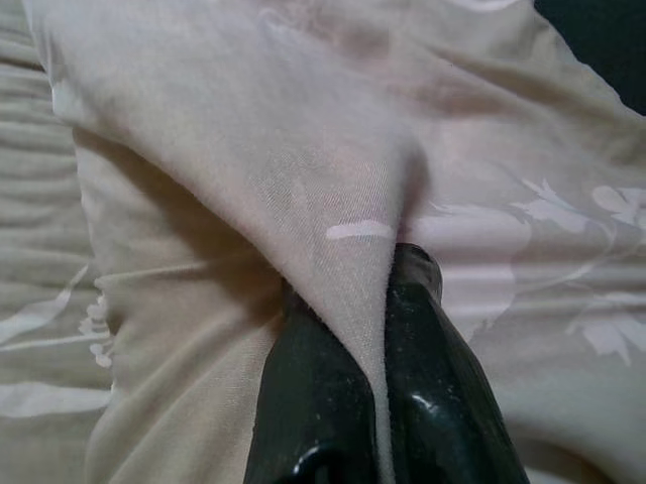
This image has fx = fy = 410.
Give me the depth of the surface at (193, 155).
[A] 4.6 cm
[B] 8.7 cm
B
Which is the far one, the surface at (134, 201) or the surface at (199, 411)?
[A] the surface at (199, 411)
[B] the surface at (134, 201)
B
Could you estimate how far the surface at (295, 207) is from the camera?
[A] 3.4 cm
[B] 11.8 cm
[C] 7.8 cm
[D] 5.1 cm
C
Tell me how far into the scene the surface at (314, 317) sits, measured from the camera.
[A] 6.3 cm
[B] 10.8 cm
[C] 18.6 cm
A
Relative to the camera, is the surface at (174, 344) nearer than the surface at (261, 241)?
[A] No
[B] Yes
A
